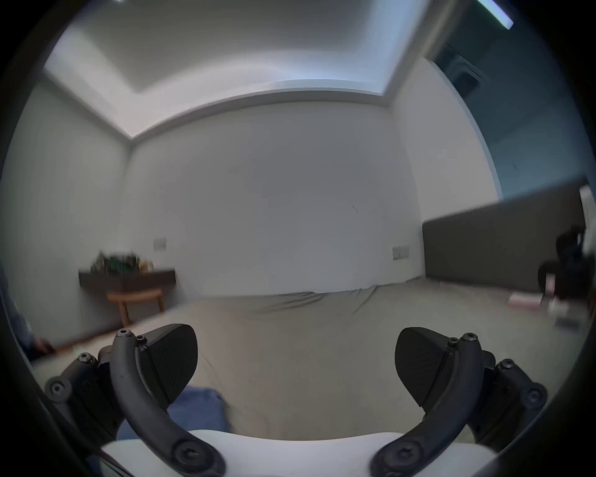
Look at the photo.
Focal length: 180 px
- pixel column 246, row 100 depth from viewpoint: 1.35 m.
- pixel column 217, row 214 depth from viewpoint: 1.36 m.
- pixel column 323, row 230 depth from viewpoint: 1.37 m.
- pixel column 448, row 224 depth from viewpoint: 1.00 m.
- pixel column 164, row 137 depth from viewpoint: 1.41 m.
